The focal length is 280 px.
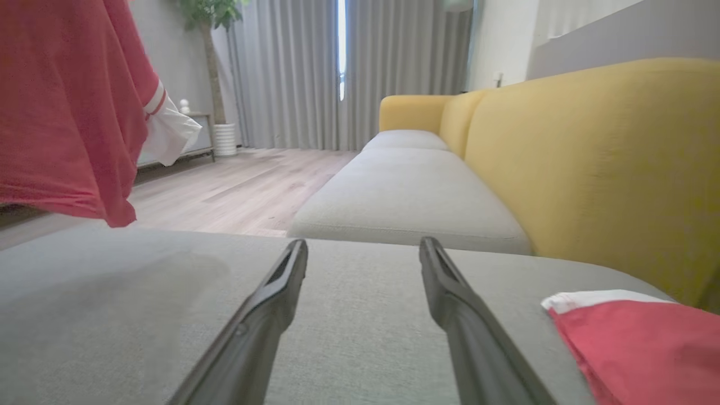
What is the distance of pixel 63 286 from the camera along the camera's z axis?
32.5 centimetres

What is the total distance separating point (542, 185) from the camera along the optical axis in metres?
0.61

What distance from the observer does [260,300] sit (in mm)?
78

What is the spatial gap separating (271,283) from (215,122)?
3634 mm

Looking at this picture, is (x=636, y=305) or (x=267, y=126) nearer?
(x=636, y=305)

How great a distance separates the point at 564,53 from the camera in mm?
1163

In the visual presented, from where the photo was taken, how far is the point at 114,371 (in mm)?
222

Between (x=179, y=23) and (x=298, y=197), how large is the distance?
2.48m

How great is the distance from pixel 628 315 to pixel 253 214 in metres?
1.62

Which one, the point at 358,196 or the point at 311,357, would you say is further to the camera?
the point at 358,196

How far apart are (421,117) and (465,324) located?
280.2 centimetres

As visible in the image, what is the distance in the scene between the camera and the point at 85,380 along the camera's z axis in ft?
0.70

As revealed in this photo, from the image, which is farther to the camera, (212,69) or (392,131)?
(212,69)

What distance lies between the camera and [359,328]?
10.55 inches

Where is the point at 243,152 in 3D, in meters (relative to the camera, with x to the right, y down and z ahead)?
(-1.491, -0.933, 3.527)

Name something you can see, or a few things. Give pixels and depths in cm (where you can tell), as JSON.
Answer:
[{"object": "yellow backrest", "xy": [590, 157], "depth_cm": 48.2}, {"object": "hanging garment", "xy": [68, 101]}]

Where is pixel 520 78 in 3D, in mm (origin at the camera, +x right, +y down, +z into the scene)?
(937, -858, 1591)

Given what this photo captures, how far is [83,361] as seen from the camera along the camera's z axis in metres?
0.23
